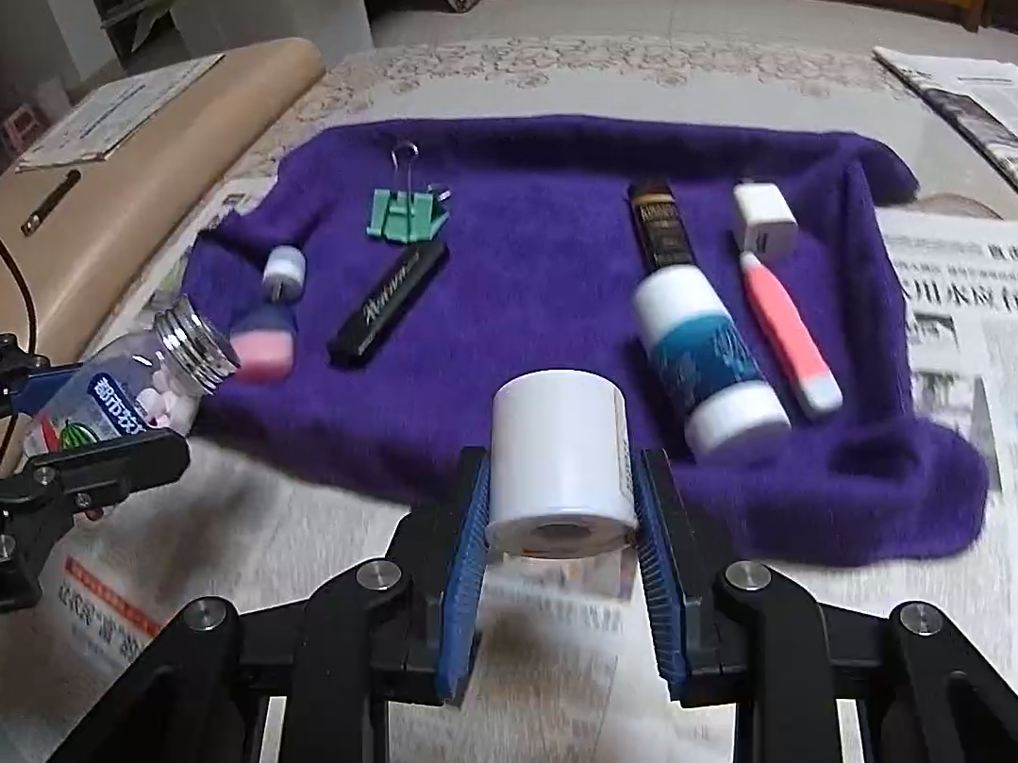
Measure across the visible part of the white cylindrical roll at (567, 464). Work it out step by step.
Real span ≈ 2.7 cm
Edges: (490, 464), (629, 464)
Apparent span = 629 - 490 = 139 px
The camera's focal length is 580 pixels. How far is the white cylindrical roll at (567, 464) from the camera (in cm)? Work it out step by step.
Distance from the camera = focal length * real span / apparent span = 580 * 2.7 / 139 = 11.3 cm
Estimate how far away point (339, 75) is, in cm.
52.1
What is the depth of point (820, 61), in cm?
43.3
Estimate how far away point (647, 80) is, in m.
0.42
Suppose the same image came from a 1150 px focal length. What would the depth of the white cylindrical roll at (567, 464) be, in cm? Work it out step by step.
Distance from the camera = focal length * real span / apparent span = 1150 * 2.7 / 139 = 22.3 cm
